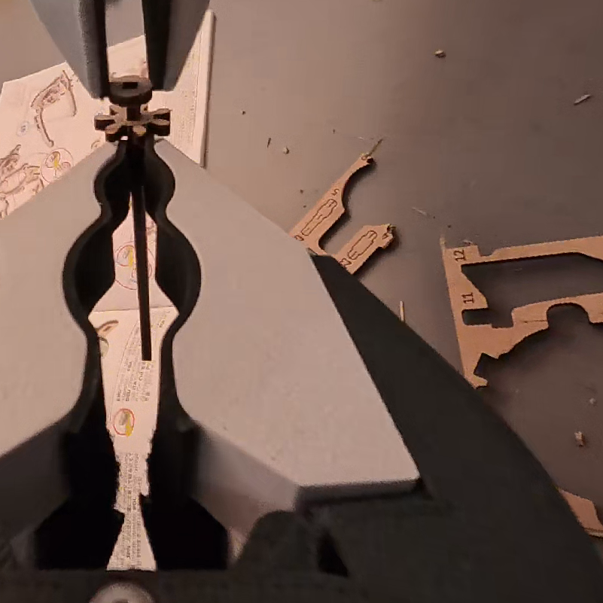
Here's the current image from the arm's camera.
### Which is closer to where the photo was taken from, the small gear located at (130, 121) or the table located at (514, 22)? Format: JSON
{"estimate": "small gear"}

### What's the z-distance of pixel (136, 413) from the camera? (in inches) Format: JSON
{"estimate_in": 8.3}

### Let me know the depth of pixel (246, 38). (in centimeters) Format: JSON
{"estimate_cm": 27.1}

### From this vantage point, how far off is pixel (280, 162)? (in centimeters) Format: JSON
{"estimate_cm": 24.4}

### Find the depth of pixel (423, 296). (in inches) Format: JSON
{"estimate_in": 8.3}

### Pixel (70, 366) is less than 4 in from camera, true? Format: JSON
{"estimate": true}

